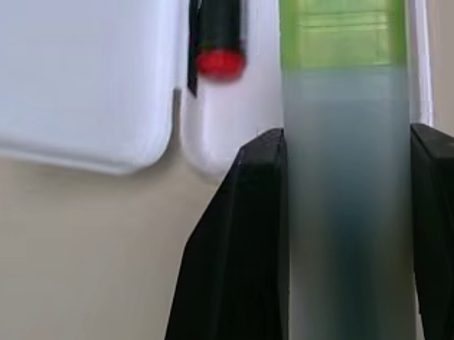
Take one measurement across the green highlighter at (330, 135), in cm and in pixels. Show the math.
True size ≈ 2.3 cm
Edges: (286, 137), (409, 133)
Size in the image = √((409 − 286)² + (137 − 133)²) = 123 px
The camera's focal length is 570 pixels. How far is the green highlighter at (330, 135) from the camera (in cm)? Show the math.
Depth = focal length × true size / size in the image = 570 × 2.3 / 123 = 10.7 cm
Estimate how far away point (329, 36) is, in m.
0.109
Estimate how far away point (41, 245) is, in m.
0.203
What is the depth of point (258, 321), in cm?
7.4
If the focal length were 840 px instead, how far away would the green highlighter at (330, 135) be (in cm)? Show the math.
Depth = focal length × true size / size in the image = 840 × 2.3 / 123 = 15.7 cm
